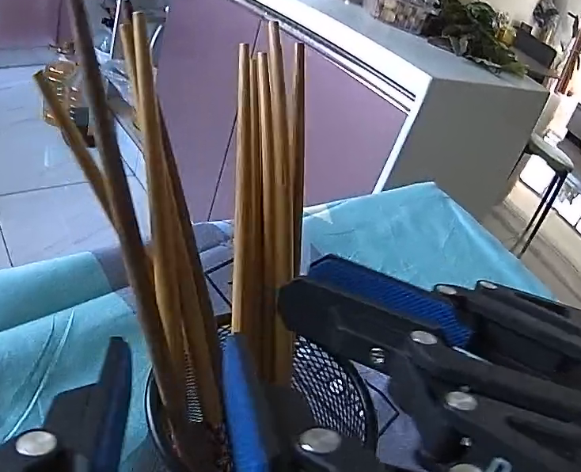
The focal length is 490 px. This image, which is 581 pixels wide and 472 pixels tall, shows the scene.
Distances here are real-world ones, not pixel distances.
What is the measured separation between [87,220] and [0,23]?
122.0 centimetres

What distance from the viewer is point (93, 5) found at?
1.694 metres

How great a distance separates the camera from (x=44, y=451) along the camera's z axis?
0.224ft

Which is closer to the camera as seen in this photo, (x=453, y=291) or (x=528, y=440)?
(x=528, y=440)

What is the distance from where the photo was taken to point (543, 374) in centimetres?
16.1

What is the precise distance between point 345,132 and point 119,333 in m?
0.653

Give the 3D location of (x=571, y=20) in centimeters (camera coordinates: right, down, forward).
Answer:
(380.9, -262.9, 509.4)

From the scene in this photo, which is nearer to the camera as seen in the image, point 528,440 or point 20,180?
point 528,440

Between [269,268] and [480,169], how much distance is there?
0.969 metres

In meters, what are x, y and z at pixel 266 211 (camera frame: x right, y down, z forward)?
(-0.010, -0.010, 0.201)

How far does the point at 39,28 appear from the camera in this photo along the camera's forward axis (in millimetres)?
1936

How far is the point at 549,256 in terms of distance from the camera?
278.5 centimetres

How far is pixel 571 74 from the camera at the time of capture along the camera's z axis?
511.9cm

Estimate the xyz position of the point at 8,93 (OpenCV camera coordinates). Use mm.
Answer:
(-1178, -619, 1766)

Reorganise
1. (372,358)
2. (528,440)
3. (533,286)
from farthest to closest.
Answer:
(533,286), (372,358), (528,440)

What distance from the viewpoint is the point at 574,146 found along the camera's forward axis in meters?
4.095

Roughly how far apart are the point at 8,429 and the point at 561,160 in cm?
232.3

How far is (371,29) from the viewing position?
0.850 metres

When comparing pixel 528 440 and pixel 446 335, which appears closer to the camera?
pixel 528 440

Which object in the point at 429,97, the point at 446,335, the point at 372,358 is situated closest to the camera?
the point at 372,358

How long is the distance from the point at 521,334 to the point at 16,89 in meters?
2.177

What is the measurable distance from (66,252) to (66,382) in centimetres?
112.2

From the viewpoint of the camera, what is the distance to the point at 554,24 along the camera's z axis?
5.103 m
